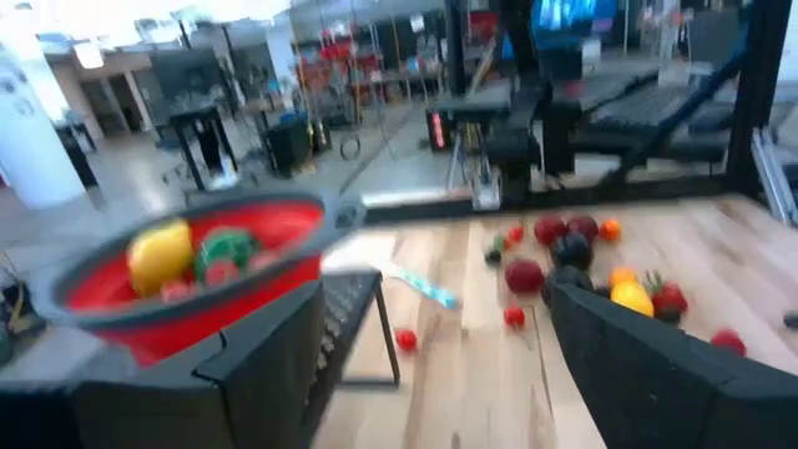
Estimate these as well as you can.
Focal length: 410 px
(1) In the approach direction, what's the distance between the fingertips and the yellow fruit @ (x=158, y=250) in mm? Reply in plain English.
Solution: Measured along the approach axis, the fingertips are short of the yellow fruit @ (x=158, y=250) by 192 millimetres.
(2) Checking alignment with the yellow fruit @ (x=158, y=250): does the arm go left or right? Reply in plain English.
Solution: To bring the tool in line with the yellow fruit @ (x=158, y=250), nudge it left.
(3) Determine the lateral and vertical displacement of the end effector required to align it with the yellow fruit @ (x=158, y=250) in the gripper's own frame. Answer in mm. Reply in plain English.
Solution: The sideways and vertical offset from the gripper's axis to the yellow fruit @ (x=158, y=250) is 201 millimetres left and 68 millimetres down.
